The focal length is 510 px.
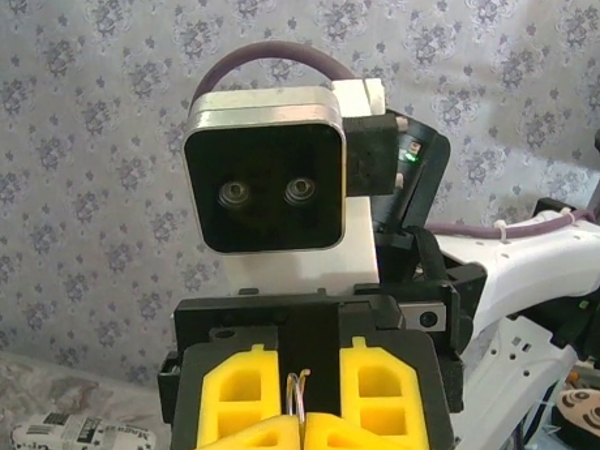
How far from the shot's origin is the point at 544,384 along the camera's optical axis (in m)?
0.44

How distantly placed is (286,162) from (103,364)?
0.77 m

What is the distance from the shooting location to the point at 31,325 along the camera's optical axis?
0.79 m

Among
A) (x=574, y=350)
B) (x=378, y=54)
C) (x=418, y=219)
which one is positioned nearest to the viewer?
(x=418, y=219)

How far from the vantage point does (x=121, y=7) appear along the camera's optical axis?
0.66 m

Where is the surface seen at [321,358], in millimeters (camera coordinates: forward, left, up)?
(159, -7, -42)

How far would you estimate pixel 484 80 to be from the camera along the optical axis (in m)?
0.67

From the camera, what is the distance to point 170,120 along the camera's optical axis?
0.70 meters

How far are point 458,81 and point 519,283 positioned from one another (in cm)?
38.8

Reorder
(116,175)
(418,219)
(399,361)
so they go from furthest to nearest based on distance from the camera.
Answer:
(116,175) → (418,219) → (399,361)

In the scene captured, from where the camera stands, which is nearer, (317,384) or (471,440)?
(317,384)

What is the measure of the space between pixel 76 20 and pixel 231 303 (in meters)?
0.64

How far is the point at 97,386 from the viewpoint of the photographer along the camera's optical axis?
0.71 meters

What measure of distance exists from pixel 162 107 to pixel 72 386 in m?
0.40

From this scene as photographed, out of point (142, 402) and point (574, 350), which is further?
point (142, 402)

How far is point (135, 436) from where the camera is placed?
1.926ft

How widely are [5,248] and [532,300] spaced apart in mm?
723

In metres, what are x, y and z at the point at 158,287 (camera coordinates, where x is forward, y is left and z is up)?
(0.764, 0.213, -0.094)

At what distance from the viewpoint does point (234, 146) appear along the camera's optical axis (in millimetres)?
136

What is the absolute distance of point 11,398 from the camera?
2.109 feet

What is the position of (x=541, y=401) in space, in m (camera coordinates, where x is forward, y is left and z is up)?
(0.764, -0.368, -0.268)

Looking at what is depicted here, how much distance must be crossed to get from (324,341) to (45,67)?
0.68 m
